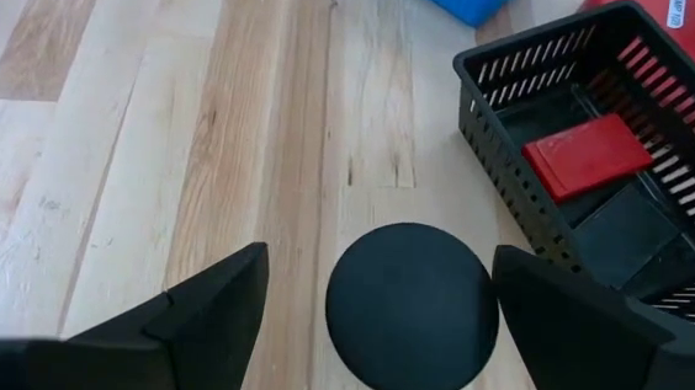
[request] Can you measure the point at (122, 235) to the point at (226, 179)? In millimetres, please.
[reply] about 61mm
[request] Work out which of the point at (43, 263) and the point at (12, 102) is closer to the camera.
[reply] the point at (43, 263)
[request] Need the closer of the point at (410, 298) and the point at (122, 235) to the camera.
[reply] the point at (410, 298)
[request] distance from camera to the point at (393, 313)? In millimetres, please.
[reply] about 103mm
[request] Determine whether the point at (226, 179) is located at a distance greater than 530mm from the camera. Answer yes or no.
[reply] no
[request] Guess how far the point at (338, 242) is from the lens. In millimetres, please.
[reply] about 213mm
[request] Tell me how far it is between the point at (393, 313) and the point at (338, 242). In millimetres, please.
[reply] about 111mm
